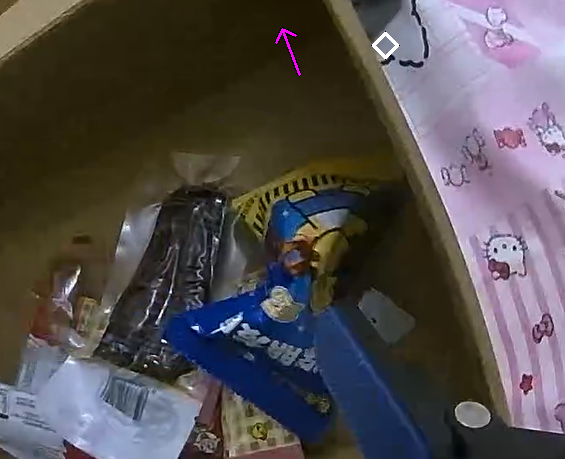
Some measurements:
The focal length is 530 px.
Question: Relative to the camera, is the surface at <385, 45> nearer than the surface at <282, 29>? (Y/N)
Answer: N

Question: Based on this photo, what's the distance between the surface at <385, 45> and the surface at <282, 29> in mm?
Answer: approx. 66 mm

